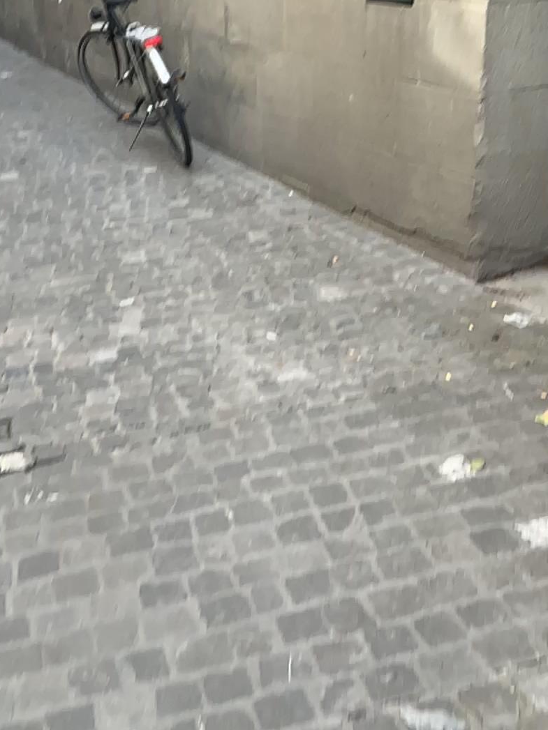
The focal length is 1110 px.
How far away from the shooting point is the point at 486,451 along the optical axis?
2936mm

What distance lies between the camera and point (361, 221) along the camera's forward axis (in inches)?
190

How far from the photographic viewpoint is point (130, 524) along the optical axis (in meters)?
2.74

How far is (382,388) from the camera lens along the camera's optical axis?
3330mm

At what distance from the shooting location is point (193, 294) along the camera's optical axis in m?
4.16

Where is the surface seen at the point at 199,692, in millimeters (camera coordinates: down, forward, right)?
(623, 2195, -144)

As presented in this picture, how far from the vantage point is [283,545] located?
2614 millimetres

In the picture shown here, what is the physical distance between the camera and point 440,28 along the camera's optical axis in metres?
3.92

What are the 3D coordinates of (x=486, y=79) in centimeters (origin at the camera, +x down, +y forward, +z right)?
(-98, 377, 73)

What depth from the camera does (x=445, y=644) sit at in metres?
2.26

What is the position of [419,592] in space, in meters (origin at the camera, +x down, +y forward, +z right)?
(0.48, 2.42, 0.31)

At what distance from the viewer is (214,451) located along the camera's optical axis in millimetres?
3049

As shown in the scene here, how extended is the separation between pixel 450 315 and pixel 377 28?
1.27 meters
